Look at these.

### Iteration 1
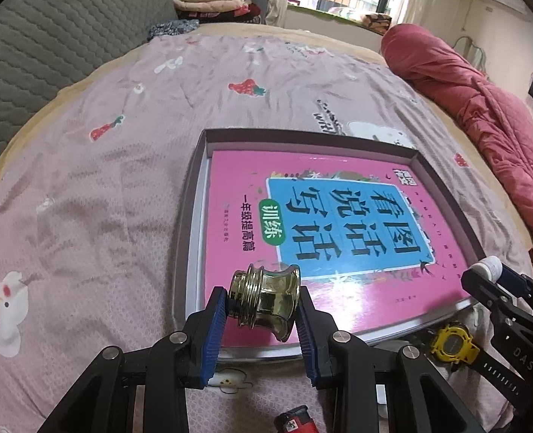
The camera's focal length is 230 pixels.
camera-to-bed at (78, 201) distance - 0.18 m
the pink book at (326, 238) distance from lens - 0.20 m
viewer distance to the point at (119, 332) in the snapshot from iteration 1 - 0.12 m

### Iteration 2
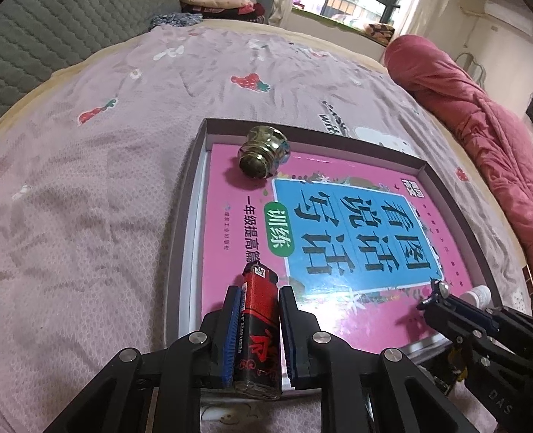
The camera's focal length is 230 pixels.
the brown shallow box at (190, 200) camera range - 0.16 m
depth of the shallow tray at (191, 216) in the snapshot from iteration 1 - 0.18 m
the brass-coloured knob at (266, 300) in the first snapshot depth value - 0.10 m
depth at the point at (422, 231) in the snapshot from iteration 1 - 0.22 m
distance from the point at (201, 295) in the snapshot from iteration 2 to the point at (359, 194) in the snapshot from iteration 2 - 0.18 m
